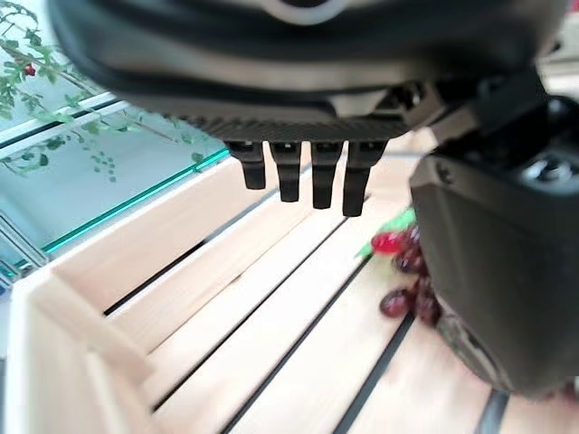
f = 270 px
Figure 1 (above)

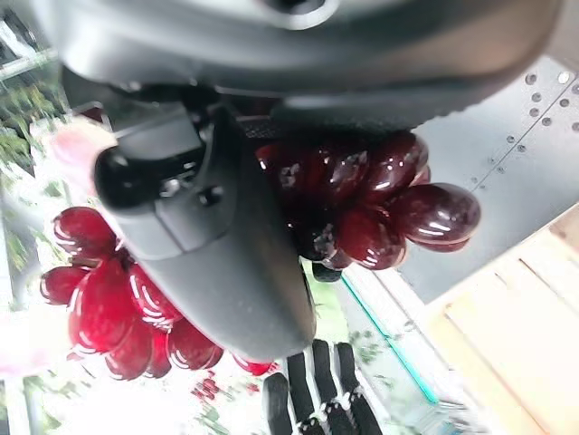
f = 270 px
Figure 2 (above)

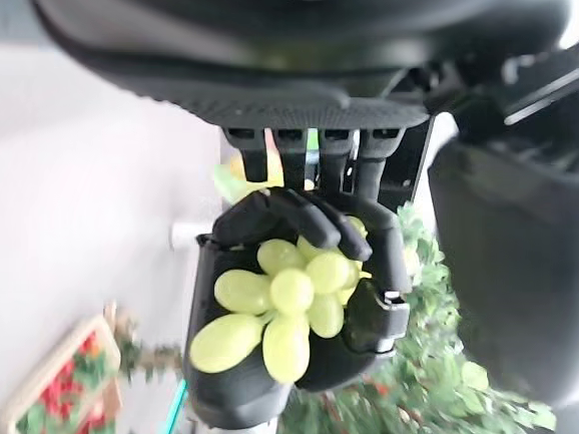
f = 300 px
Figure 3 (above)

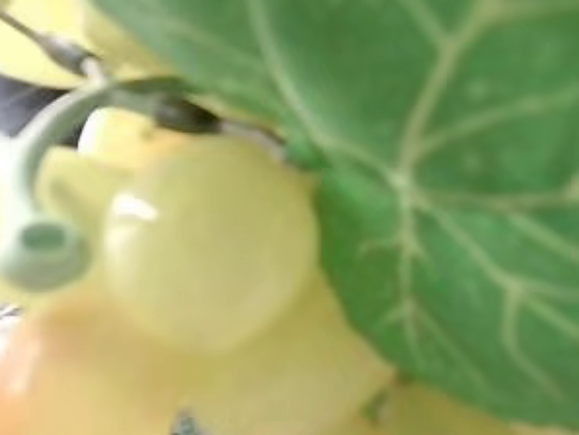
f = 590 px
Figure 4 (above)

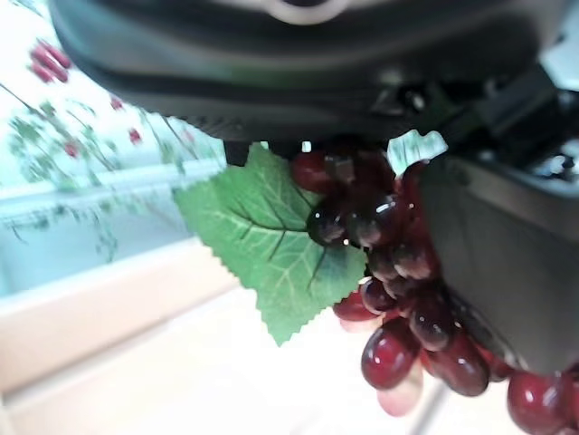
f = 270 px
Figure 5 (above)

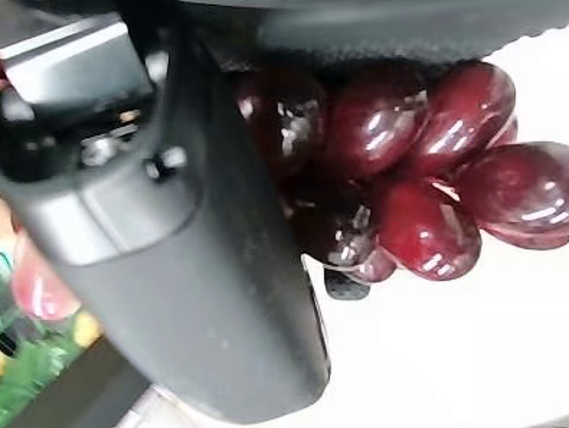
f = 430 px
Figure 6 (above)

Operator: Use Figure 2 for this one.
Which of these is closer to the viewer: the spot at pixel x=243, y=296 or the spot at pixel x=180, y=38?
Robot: spot at pixel x=180, y=38
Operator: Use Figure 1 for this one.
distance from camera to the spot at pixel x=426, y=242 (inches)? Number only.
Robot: 3.2
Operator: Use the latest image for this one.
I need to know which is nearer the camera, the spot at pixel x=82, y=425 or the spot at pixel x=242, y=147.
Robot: spot at pixel x=242, y=147
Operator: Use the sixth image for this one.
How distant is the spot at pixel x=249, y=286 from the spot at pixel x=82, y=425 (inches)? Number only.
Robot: 7.2
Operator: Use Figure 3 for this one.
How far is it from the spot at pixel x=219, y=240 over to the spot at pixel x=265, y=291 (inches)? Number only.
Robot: 1.6
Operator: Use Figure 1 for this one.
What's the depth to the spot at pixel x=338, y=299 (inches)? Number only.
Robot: 9.6
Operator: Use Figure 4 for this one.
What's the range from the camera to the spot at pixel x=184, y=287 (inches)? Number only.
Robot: 2.8
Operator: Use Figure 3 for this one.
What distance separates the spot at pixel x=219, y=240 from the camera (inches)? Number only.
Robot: 6.3
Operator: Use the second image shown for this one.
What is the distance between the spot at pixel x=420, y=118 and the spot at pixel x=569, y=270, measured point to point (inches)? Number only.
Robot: 18.6
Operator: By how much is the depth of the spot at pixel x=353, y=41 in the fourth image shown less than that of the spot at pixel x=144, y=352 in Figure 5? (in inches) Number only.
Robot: 7.9
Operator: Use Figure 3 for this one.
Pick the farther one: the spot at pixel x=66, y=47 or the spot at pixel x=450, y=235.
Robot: spot at pixel x=450, y=235
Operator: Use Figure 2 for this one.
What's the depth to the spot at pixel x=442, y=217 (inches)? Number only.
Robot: 3.5
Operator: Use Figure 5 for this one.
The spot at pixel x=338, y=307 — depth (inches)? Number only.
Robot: 5.1
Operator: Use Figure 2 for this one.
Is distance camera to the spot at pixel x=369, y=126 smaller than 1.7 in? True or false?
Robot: False
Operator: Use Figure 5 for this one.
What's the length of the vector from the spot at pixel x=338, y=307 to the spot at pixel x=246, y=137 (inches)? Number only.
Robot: 3.4
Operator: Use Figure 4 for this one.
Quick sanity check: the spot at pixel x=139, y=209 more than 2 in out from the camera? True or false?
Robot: True
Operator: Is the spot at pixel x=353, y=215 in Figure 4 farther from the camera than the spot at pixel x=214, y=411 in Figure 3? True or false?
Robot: False
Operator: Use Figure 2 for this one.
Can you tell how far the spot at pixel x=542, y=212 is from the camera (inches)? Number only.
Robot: 14.9
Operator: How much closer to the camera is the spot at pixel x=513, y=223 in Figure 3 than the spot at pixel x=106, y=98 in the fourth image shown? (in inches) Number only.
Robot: 1.1
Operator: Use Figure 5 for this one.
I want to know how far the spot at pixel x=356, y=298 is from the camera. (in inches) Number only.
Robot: 5.0
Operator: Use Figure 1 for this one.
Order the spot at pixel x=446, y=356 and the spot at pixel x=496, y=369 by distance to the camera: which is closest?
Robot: spot at pixel x=496, y=369
